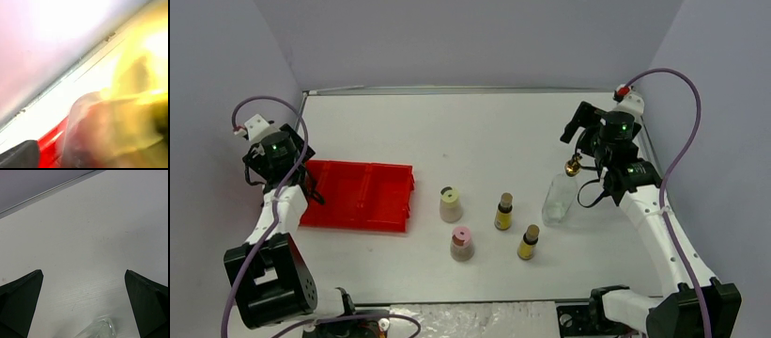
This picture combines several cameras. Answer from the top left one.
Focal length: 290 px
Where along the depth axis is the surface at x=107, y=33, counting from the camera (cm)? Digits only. 36.8
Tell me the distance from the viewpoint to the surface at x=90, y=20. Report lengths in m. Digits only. 0.320
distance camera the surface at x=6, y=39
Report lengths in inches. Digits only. 9.5
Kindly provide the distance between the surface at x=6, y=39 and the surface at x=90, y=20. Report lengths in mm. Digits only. 109
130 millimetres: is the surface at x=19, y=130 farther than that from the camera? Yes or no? yes
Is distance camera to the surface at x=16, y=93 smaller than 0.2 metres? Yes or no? no
